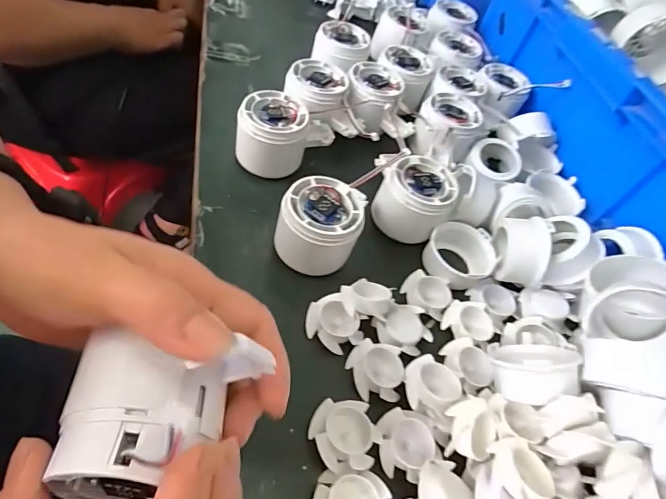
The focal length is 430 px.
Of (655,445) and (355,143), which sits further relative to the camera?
(355,143)

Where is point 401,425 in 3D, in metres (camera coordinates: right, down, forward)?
(0.041, 0.108, 0.264)

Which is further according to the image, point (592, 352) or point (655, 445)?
point (592, 352)

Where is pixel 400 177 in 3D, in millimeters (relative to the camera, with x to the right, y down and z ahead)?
(52, -56, 341)

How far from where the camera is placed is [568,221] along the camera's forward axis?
349 millimetres

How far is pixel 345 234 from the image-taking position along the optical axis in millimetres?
288

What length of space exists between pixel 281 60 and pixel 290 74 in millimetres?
161

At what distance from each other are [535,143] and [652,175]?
0.13 meters

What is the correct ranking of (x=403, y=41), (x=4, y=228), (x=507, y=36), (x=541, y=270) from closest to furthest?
(x=4, y=228) → (x=541, y=270) → (x=403, y=41) → (x=507, y=36)

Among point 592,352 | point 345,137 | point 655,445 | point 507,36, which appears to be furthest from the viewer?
point 507,36

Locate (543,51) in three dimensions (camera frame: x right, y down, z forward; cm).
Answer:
(22.5, -21.3, 48.0)

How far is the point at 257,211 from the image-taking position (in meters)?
0.34

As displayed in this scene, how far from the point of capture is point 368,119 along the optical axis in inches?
16.49

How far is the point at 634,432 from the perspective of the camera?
248mm

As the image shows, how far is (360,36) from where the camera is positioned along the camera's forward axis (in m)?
0.45

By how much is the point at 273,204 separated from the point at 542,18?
358 millimetres

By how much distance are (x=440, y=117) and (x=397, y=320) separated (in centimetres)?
20.5

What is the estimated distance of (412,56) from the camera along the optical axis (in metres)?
0.46

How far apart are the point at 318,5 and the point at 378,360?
0.50 metres

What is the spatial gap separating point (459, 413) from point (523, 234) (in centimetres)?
15.2

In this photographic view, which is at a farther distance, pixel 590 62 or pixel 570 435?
pixel 590 62

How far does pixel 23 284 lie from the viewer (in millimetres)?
141

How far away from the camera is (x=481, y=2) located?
55.4cm
